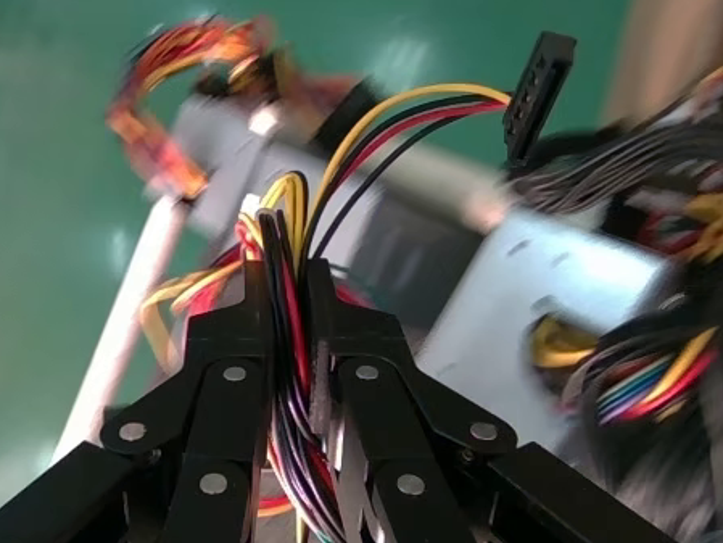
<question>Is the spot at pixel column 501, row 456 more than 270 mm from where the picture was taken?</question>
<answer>Nope.</answer>
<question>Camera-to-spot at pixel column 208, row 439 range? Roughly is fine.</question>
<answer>103 mm.</answer>
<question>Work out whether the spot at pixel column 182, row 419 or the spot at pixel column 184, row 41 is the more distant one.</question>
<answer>The spot at pixel column 184, row 41.</answer>
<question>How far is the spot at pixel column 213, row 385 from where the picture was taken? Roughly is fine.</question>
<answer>118 mm.</answer>
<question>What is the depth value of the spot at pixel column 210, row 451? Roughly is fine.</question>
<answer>100 mm.</answer>
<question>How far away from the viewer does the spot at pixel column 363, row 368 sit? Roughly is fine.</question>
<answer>128 mm.</answer>
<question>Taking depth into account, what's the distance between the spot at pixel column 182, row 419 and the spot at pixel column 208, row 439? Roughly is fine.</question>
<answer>9 mm.</answer>
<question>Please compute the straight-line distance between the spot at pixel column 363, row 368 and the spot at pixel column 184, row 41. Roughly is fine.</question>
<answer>392 mm.</answer>
